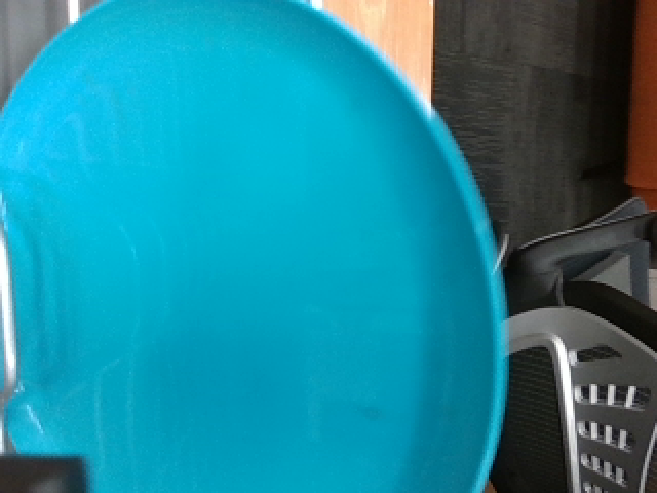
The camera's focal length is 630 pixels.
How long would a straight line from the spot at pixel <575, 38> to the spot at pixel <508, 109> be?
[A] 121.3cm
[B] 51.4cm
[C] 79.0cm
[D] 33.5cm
D
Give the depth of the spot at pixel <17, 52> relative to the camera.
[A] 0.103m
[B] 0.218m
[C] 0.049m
B
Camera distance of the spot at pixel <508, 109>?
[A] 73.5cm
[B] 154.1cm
B
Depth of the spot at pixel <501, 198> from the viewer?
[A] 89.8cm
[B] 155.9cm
B
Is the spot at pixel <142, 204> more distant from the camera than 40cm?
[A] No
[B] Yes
A
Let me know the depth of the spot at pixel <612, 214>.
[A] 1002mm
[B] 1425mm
A
